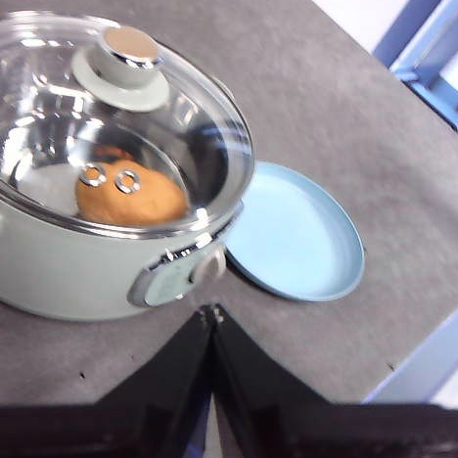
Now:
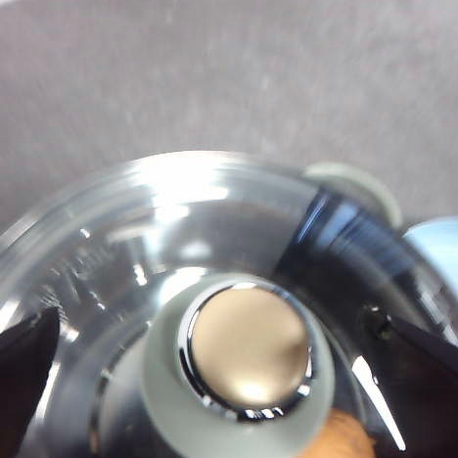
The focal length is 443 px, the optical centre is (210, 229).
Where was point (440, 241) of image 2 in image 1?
[273, 180]
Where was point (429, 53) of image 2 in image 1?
[301, 94]
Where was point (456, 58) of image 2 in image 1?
[318, 102]
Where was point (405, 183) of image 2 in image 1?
[262, 150]
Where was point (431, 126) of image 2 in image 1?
[289, 129]
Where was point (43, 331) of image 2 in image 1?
on the gripper
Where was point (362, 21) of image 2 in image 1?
[263, 63]
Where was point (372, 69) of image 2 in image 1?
[261, 89]
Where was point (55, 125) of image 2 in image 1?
hidden
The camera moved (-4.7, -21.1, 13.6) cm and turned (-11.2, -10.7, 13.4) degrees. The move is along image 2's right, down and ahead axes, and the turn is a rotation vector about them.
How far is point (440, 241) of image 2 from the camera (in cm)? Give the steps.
Match in image 1: (273, 180)
Lens distortion: small
Corrected for the turn = (273, 180) rotated by (11.2, 10.7, -13.4) degrees = (340, 60)
Shift in y = 60 - 241 = -181 px
Pixels from centre = 60 - 229 = -169 px
Depth = (focal length * move down - pixels from centre * move ahead) / shift = (443 * (-21.1) - (-169) * 13.6) / (-181) = (-9347.3 - (-2298.4)) / (-181) = -7048.9 / (-181) = 38.9 cm
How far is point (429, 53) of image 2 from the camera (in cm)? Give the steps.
Match in image 1: (301, 94)
Lens distortion: small
Corrected for the turn = (301, 94) rotated by (11.2, 10.7, -13.4) degrees = (353, -50)
Shift in y = -50 - 53 = -103 px
Pixels from centre = -50 - 229 = -279 px
Depth = (focal length * move down - pixels from centre * move ahead) / shift = (443 * (-21.1) - (-279) * 13.6) / (-103) = (-9347.3 - (-3794.4)) / (-103) = -5552.9 / (-103) = 53.9 cm
